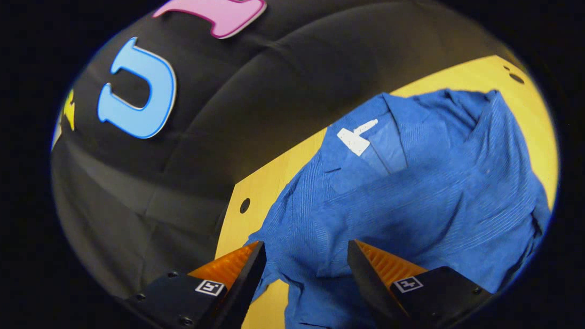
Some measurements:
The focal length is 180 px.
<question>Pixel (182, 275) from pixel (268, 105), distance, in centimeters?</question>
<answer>36.6 centimeters</answer>
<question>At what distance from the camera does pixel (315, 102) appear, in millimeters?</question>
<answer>352 millimeters</answer>
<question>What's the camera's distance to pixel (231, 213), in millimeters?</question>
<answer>511 millimeters</answer>
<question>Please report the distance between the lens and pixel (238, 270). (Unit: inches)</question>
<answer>3.5 inches</answer>
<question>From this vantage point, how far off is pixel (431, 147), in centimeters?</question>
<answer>16.6 centimeters</answer>
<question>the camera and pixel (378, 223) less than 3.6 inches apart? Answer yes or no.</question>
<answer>no</answer>
